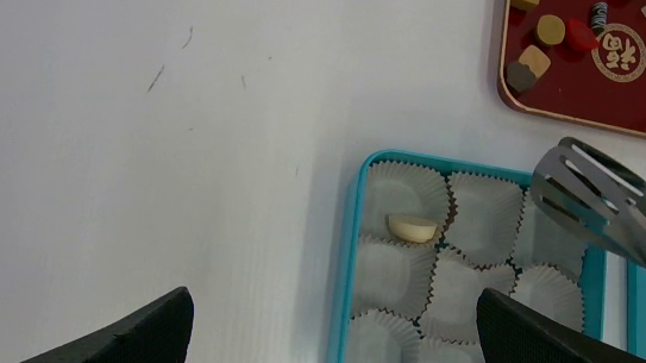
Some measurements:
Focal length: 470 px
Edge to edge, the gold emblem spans 50 millimeters.
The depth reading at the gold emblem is 410 millimeters.
